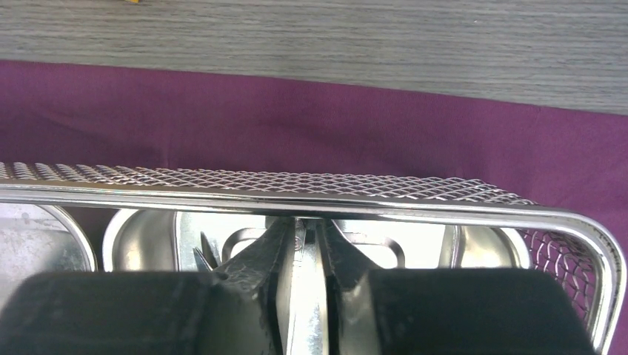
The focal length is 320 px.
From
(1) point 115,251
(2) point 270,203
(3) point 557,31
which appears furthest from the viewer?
(3) point 557,31

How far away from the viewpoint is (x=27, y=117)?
0.160 m

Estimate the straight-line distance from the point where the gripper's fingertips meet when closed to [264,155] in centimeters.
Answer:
3.9

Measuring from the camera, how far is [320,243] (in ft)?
0.352

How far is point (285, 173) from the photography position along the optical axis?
0.160 m

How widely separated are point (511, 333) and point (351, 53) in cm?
14.0

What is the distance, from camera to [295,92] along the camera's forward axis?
154mm

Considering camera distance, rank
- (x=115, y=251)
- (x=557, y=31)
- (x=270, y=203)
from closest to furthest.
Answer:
(x=270, y=203), (x=115, y=251), (x=557, y=31)

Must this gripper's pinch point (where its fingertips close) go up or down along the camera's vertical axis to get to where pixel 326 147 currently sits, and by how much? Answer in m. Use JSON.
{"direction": "up", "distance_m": 0.035}

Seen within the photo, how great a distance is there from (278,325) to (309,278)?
88 millimetres

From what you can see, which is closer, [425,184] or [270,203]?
[270,203]

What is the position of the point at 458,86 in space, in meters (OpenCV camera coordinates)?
(0.070, -0.045, 0.151)

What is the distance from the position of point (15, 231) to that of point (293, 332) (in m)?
0.159

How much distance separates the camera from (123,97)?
15.7cm

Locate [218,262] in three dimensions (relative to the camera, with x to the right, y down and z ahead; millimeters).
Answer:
(-47, 42, 166)

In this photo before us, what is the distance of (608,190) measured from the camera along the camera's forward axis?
0.527 feet

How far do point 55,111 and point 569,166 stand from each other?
259 millimetres

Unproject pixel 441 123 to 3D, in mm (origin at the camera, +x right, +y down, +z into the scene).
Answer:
(64, -28, 156)

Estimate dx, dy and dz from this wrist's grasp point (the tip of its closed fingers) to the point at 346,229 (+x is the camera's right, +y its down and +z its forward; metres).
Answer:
(0.021, 0.006, 0.011)

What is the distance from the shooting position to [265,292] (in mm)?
61

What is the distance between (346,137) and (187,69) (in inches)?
3.29

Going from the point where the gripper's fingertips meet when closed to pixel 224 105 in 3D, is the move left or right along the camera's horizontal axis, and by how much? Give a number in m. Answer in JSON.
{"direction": "left", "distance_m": 0.039}

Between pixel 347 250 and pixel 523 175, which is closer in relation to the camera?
pixel 347 250

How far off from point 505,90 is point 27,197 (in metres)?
0.192

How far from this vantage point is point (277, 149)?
161 mm

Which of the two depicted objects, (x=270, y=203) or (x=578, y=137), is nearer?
(x=270, y=203)

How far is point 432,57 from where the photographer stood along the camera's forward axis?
0.488 ft
